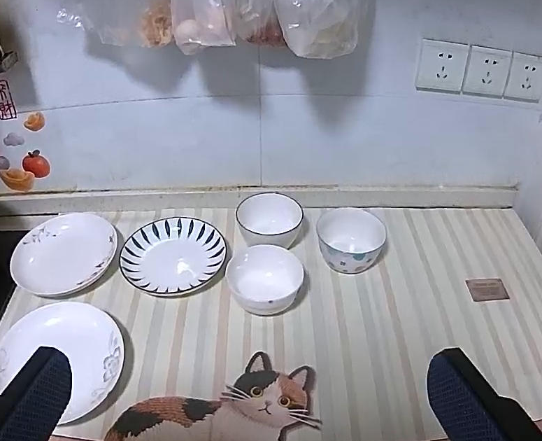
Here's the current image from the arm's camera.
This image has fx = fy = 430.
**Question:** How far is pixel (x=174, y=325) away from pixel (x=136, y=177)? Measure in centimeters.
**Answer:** They're about 32.0 cm apart.

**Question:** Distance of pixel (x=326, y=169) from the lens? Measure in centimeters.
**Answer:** It's about 81.2 cm away.

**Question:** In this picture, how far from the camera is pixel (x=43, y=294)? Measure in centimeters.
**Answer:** Roughly 65.0 cm.

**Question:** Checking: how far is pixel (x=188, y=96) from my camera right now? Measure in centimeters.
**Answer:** Somewhere near 70.4 cm.

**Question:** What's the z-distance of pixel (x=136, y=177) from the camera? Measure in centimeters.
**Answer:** Roughly 80.9 cm from the viewpoint.

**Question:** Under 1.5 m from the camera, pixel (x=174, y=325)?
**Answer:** Yes.

